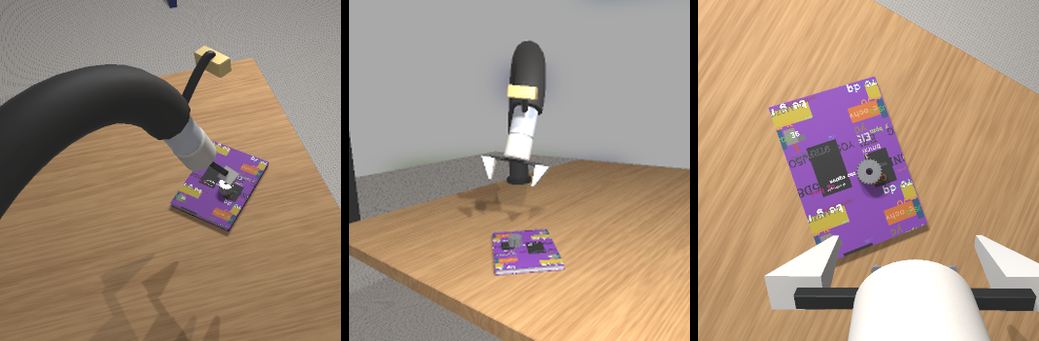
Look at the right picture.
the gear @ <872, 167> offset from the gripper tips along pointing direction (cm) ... 11
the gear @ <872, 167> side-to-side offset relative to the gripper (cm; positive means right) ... -3
